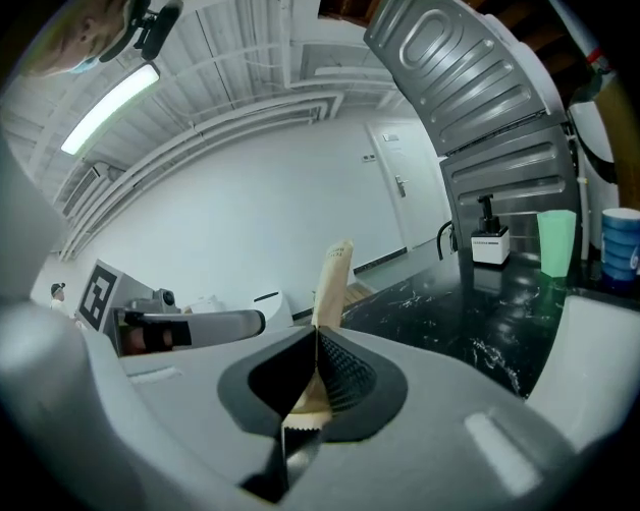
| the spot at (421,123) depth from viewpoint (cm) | 192.4 |
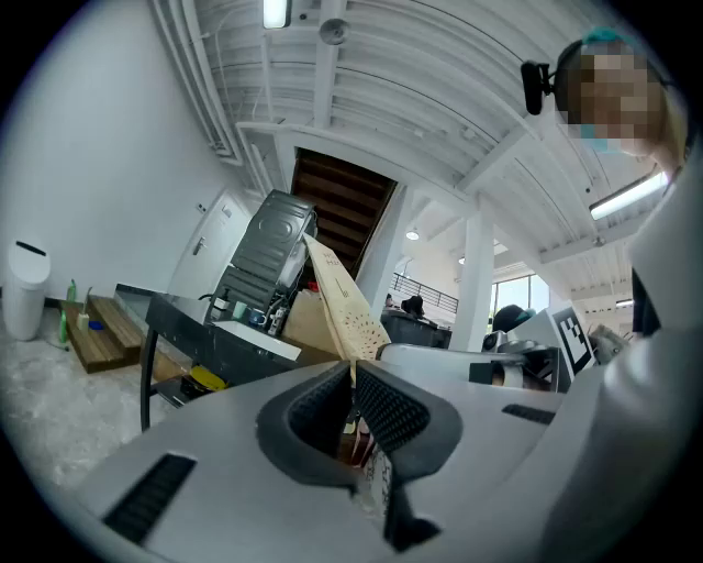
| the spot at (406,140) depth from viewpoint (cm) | 134.7 |
